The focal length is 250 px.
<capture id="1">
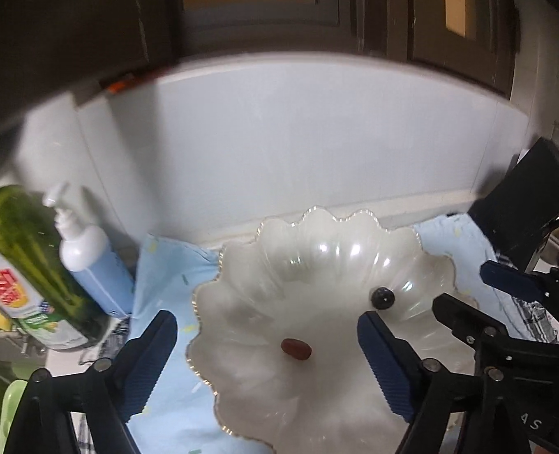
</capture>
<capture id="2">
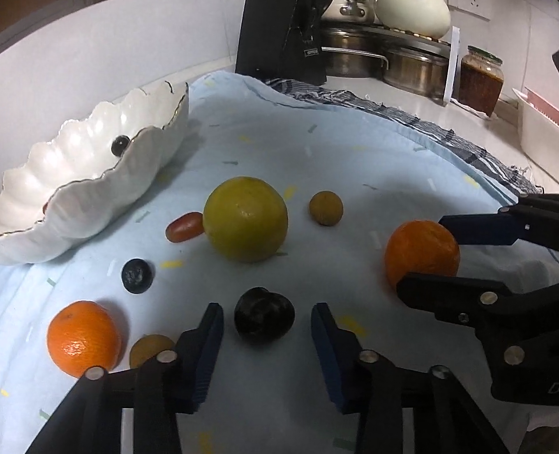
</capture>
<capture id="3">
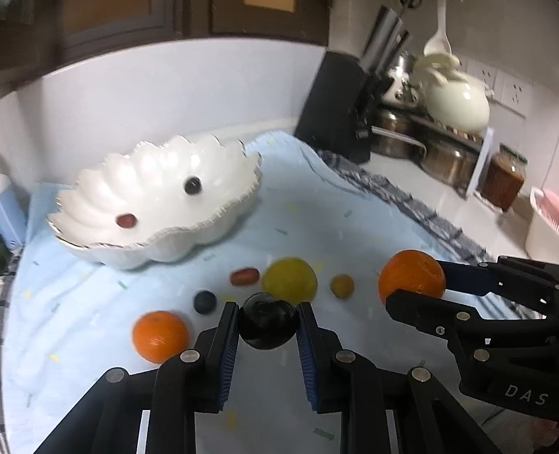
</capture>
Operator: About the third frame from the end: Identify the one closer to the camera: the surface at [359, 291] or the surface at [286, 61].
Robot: surface at [286, 61]
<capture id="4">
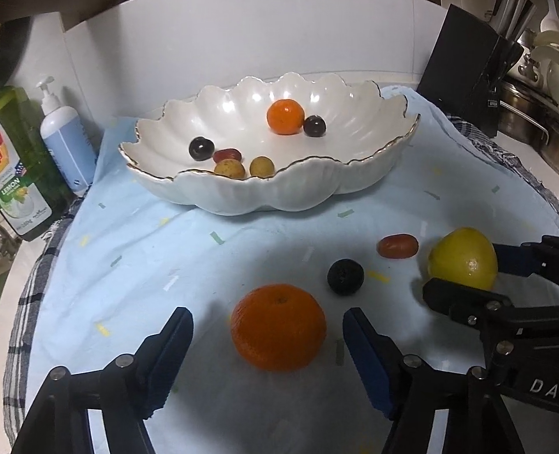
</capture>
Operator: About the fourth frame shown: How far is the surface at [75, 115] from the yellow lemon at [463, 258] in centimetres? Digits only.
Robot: 42.2
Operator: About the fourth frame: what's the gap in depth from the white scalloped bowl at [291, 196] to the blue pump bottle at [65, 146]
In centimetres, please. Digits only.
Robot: 7.4
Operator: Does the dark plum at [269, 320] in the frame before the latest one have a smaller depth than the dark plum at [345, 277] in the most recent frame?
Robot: Yes
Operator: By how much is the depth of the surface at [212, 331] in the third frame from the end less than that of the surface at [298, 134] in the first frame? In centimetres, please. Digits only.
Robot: 16.7
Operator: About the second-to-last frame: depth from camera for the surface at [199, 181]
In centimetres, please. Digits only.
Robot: 35.7
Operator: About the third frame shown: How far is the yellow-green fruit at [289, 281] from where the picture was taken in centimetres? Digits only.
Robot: 20.2
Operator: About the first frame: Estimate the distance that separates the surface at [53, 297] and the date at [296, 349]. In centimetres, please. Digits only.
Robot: 26.3
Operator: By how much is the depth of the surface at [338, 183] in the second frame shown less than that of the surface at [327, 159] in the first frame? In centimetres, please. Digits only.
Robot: 9.3
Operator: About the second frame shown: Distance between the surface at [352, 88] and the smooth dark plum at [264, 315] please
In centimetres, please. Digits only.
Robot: 45.2
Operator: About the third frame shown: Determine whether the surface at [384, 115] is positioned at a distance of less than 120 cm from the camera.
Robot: Yes
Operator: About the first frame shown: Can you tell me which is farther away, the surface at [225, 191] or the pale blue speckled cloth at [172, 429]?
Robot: surface at [225, 191]
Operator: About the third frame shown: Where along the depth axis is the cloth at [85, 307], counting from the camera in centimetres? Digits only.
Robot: 19.5
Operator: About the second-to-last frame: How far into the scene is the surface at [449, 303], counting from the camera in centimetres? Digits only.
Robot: 10.1
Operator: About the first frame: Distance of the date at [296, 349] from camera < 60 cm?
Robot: Yes
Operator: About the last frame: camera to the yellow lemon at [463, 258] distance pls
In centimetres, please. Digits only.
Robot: 11.2
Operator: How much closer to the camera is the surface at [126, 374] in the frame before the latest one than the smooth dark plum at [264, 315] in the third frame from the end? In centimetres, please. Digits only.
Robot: 4.6
